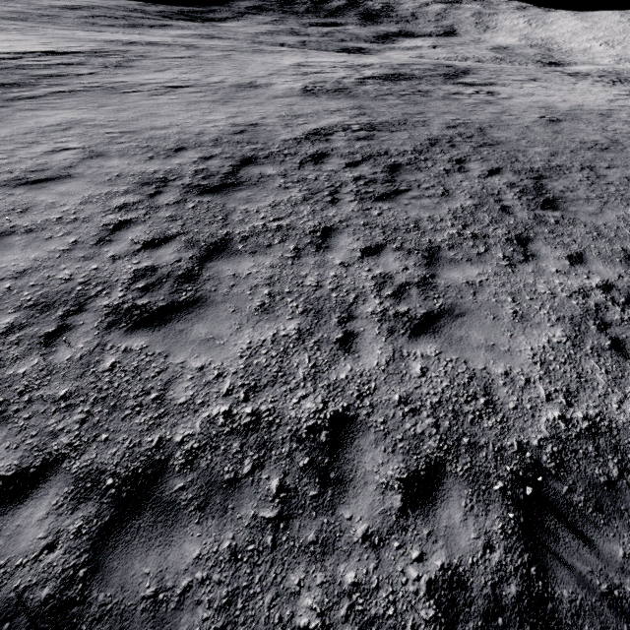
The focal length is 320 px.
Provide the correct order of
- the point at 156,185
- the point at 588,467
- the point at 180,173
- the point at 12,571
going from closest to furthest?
the point at 12,571
the point at 588,467
the point at 156,185
the point at 180,173

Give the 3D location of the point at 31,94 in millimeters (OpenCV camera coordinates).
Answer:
(-11516, -8921, 12773)

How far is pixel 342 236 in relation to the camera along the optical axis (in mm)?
6395

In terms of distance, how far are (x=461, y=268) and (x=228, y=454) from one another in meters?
5.02

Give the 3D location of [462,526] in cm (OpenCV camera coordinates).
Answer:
(147, 212, 316)

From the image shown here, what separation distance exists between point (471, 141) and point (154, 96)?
12903mm

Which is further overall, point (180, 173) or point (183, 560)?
point (180, 173)

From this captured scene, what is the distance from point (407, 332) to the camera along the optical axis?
15.6ft

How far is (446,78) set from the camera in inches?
837

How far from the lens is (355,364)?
4309mm

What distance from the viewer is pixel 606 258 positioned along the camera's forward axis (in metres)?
6.36

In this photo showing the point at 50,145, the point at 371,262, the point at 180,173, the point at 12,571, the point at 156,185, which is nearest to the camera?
the point at 12,571

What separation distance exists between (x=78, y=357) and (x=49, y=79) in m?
18.7

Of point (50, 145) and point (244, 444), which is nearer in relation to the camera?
point (244, 444)

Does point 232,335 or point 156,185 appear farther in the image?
point 156,185

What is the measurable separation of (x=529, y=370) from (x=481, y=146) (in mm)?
9241

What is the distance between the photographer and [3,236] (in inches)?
232

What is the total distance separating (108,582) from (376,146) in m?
11.3

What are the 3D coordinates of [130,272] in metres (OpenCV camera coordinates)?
(-3.15, -0.73, 5.38)

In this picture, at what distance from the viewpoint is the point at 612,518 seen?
3275mm

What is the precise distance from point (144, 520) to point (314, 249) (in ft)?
15.5

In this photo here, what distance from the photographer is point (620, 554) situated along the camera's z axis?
3.09 metres

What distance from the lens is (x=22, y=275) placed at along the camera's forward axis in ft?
17.1
